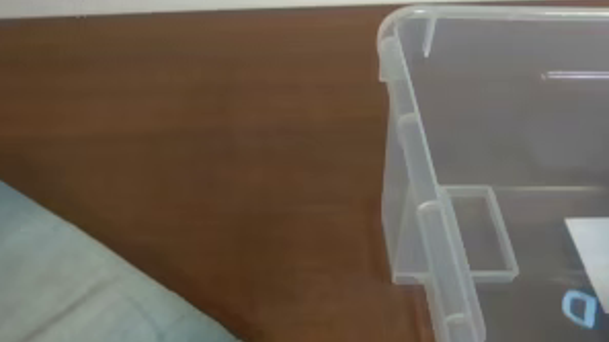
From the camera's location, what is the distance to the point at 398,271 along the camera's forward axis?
40.1 cm

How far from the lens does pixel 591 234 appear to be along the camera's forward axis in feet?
1.405

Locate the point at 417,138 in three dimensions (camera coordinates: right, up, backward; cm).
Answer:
(5.0, 1.4, -29.7)

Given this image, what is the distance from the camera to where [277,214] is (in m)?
0.435

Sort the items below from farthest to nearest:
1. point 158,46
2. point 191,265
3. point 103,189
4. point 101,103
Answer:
point 158,46, point 101,103, point 103,189, point 191,265

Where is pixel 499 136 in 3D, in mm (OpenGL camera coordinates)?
(120, 21, -416)

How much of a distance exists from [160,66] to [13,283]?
0.792 feet

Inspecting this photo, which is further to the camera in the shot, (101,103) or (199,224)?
(101,103)

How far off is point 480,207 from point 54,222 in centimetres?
26.6

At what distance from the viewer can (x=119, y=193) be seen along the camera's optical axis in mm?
440

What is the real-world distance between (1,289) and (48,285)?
0.024m

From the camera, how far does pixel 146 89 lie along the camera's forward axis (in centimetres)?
51.5

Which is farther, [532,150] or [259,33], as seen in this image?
[259,33]

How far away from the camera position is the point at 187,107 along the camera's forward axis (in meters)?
0.503

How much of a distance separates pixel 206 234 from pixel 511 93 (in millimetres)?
204

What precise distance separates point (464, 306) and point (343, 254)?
176 millimetres

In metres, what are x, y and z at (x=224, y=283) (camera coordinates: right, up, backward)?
(-0.048, -0.067, -0.396)

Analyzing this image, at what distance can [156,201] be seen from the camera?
43.7cm

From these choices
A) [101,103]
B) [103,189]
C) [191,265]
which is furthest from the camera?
[101,103]

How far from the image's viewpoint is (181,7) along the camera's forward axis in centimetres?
58.8

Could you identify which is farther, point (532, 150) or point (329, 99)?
point (329, 99)

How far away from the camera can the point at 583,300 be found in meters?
0.394

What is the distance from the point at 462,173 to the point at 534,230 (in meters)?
0.058
